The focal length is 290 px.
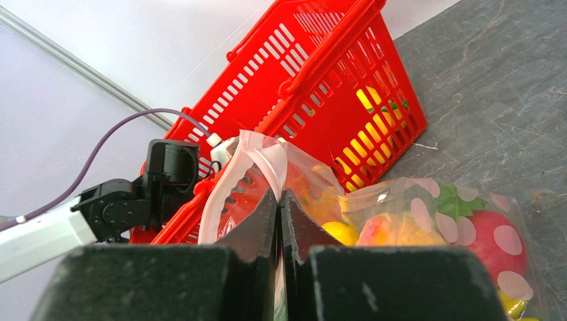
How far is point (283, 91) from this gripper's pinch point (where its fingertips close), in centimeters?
17.4

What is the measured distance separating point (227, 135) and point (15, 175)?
56.0 cm

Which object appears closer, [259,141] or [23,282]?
[259,141]

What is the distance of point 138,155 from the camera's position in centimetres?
94.6

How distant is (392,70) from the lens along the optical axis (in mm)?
356

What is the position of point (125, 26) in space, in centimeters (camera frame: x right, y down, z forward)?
(-41.8, -36.1, 76.4)

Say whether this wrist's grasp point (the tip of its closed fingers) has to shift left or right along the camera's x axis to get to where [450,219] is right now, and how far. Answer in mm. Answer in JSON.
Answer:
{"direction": "right", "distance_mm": 138}

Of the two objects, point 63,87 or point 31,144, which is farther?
point 63,87

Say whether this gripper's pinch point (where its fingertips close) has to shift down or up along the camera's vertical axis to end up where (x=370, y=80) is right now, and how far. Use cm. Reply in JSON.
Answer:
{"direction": "up", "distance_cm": 11.5}

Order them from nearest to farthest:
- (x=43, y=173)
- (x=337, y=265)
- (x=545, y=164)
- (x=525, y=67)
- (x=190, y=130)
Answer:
(x=337, y=265), (x=545, y=164), (x=525, y=67), (x=190, y=130), (x=43, y=173)

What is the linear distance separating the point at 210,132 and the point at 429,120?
0.401m

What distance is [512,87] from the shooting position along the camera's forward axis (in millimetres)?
390

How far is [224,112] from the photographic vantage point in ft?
1.916

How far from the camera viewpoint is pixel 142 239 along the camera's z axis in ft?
1.292

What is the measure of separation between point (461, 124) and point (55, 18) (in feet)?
3.276

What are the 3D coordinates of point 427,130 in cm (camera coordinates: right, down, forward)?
(22.7, -4.8, 44.8)

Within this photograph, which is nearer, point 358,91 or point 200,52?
point 358,91

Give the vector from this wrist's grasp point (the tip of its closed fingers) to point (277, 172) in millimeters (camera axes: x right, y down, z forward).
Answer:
(-1, -12, -13)

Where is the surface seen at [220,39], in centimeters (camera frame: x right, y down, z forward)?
(-16.1, -31.9, 75.0)

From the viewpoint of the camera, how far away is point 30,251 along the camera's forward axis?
0.335m

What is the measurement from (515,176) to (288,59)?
436mm

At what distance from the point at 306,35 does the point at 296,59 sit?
52 millimetres

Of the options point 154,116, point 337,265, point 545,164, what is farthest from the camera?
point 154,116

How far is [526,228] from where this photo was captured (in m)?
0.297

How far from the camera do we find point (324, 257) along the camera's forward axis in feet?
0.109

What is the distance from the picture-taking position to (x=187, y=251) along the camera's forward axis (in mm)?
34

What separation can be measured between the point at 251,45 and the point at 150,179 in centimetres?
32.1
